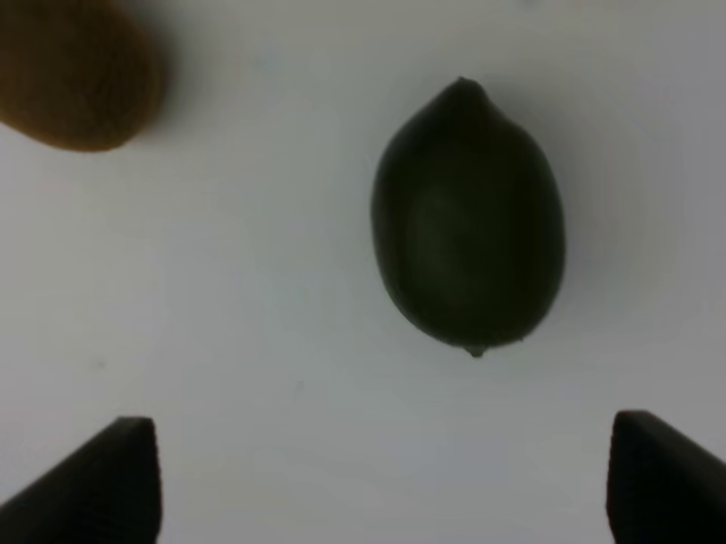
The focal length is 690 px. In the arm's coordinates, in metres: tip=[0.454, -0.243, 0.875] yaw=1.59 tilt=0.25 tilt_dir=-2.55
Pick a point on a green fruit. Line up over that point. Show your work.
Green fruit: pixel (467, 217)
Where the gripper would land: (405, 315)
Offset right in the picture: about 0.018 m
Offset up in the picture: about 0.032 m
Picture right, in the arm's axes = (cos(yaw), sin(yaw)) = (cos(1.59), sin(1.59)) = (-0.019, 1.000)
Picture up, in the arm's axes = (-sin(yaw), cos(yaw)) = (-1.000, -0.019)
Move = offset right * picture right + offset up * picture up = 0.018 * (-0.019, 1.000) + 0.032 * (-1.000, -0.019) = (-0.032, 0.017) m
New position = tip + move = (0.454, -0.243) + (-0.032, 0.017) = (0.422, -0.226) m
Length of the move = sqrt((-0.032)^2 + 0.017^2) = 0.036 m
Lined up before the move (within 0.02 m)? 0.036 >= 0.02, so no
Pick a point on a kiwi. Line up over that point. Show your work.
Kiwi: pixel (74, 74)
Where the gripper would land: (405, 315)
Offset right in the picture: about -0.105 m
Offset up in the picture: about 0.071 m
Picture right, in the arm's axes = (cos(yaw), sin(yaw)) = (cos(1.59), sin(1.59)) = (-0.019, 1.000)
Picture up, in the arm's axes = (-sin(yaw), cos(yaw)) = (-1.000, -0.019)
Move = offset right * picture right + offset up * picture up = -0.105 * (-0.019, 1.000) + 0.071 * (-1.000, -0.019) = (-0.069, -0.106) m
New position = tip + move = (0.454, -0.243) + (-0.069, -0.106) = (0.385, -0.349) m
Length of the move = sqrt((-0.069)^2 + (-0.106)^2) = 0.126 m
Lined up before the move (within 0.02 m)? 0.126 >= 0.02, so no
